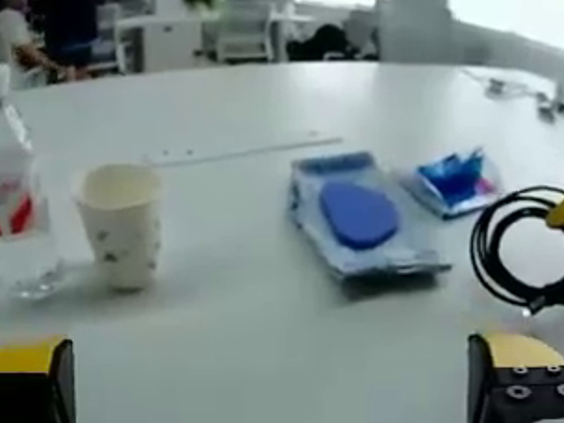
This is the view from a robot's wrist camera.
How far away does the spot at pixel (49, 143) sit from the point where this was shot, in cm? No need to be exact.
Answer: 53 cm.
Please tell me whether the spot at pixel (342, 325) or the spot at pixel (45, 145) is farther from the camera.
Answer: The spot at pixel (45, 145).
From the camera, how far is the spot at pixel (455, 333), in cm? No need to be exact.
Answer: 27 cm.
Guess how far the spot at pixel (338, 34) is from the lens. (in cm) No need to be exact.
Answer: 255 cm.
